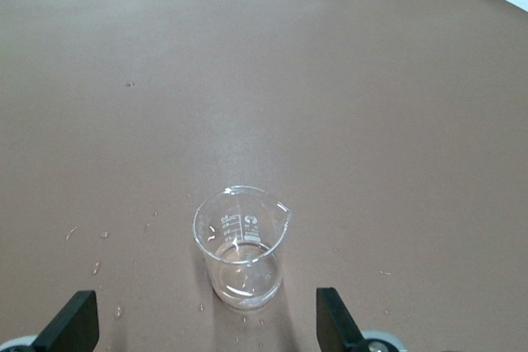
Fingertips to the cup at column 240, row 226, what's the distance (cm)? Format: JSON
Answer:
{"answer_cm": 10.6}
